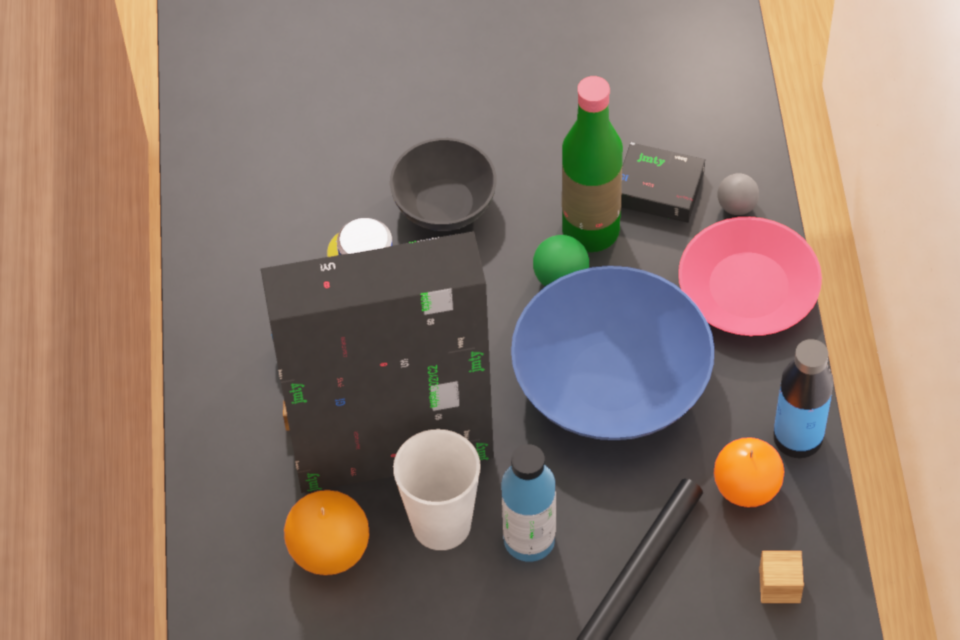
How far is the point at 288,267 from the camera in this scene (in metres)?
2.095

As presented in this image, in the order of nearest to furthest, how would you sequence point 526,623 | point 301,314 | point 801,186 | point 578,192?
1. point 301,314
2. point 526,623
3. point 578,192
4. point 801,186

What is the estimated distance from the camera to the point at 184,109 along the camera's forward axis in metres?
2.582

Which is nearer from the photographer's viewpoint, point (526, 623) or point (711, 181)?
point (526, 623)

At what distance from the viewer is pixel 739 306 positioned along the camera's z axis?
2.421m

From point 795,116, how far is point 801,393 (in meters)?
1.433

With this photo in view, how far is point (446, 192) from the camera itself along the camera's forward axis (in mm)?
2507

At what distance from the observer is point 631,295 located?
2.403m

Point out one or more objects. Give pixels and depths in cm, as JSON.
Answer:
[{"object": "ball", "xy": [559, 258], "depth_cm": 239.8}]

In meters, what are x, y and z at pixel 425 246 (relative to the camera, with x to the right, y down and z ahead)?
(-0.048, -0.064, 2.103)

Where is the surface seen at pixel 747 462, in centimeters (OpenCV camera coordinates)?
(25.1, 13.4, 225.9)

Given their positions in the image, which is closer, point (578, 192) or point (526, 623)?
point (526, 623)

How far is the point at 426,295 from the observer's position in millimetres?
2079

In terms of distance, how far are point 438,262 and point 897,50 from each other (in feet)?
3.823

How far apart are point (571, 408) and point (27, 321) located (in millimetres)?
542

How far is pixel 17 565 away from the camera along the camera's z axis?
2196 millimetres

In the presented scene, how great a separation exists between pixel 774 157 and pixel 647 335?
0.266 metres

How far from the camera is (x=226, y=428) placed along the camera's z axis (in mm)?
2364
